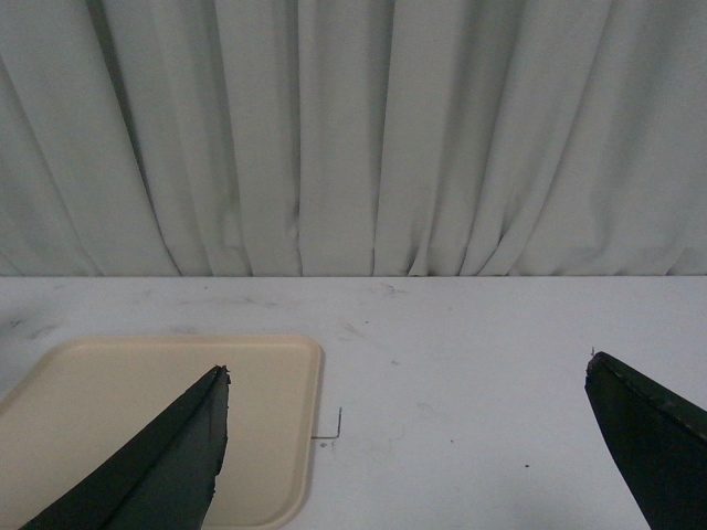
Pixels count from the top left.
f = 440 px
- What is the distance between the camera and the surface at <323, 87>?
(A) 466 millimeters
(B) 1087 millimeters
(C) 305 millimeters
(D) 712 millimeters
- A
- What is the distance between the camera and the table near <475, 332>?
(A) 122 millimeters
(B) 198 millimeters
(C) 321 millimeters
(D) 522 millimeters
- D
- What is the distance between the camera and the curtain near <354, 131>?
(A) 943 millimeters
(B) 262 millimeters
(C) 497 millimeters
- C
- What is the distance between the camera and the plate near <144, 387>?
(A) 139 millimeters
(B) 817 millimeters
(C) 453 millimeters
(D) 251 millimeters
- C
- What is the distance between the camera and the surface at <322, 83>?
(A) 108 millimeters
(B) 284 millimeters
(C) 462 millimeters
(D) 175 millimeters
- C
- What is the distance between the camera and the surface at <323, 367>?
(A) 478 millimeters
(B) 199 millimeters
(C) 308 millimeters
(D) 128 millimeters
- A
